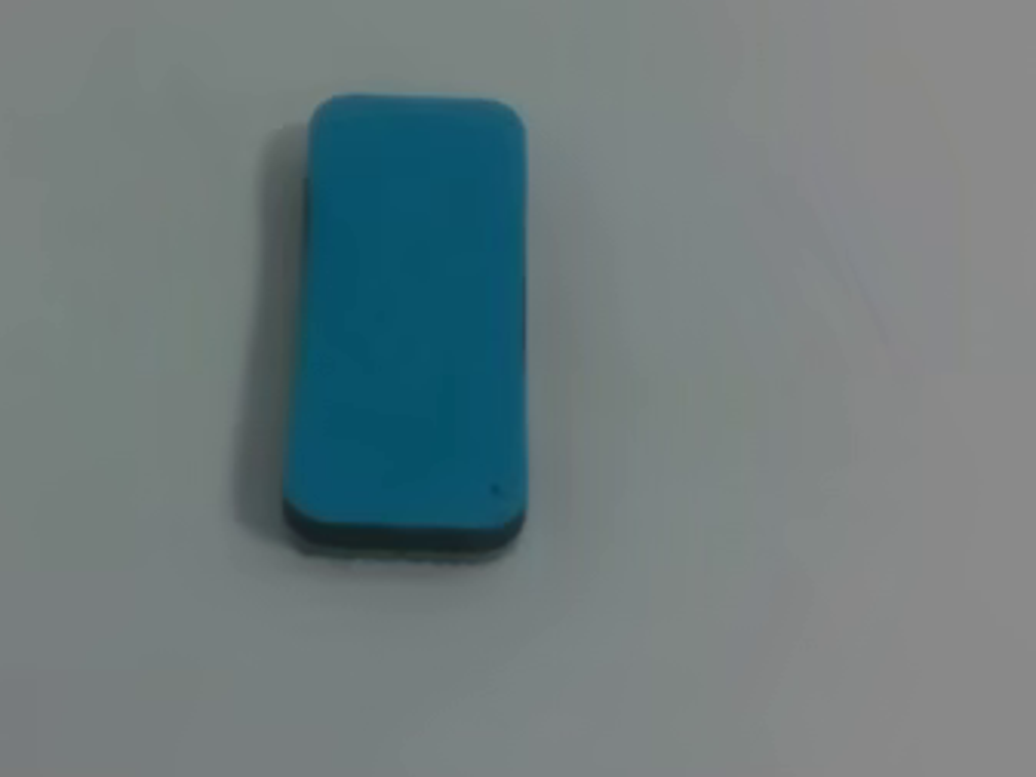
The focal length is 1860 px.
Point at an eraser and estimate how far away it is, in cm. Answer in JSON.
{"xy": [410, 330], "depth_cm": 37.3}
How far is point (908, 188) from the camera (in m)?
0.418
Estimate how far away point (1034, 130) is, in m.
0.427
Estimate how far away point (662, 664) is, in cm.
35.4
